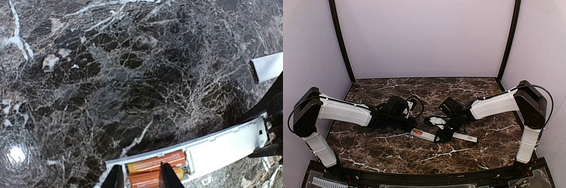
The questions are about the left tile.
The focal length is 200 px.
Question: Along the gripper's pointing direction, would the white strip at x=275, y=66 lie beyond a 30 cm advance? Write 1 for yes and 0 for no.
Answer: 0

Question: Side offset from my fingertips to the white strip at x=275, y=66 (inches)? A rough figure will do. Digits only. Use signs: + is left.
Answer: -7

